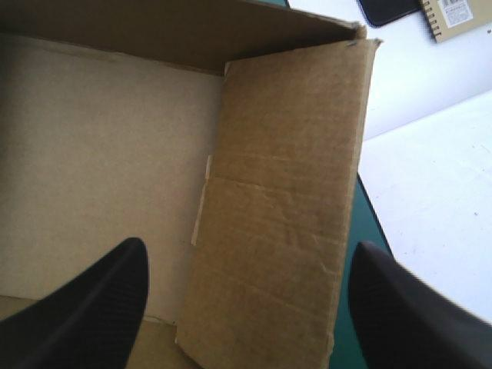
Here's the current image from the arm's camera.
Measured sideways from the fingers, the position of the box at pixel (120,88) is 9.0cm to the left.
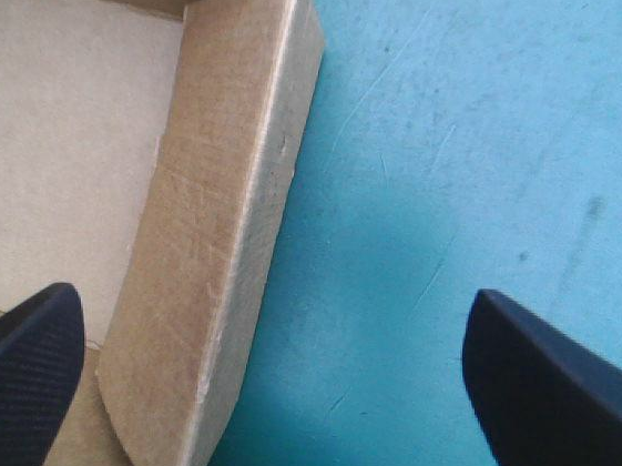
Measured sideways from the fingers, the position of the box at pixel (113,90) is 8.5cm to the left.
